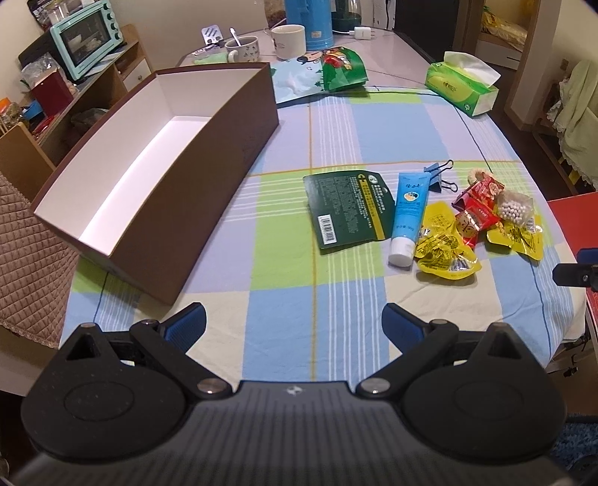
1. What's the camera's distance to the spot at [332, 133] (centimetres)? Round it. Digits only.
42
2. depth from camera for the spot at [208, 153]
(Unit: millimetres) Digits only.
292
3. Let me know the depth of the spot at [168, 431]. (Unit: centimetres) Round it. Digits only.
4
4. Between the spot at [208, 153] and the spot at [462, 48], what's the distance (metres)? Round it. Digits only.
3.02
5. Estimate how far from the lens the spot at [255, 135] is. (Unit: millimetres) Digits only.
387
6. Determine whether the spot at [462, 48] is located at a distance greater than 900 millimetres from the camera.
Yes
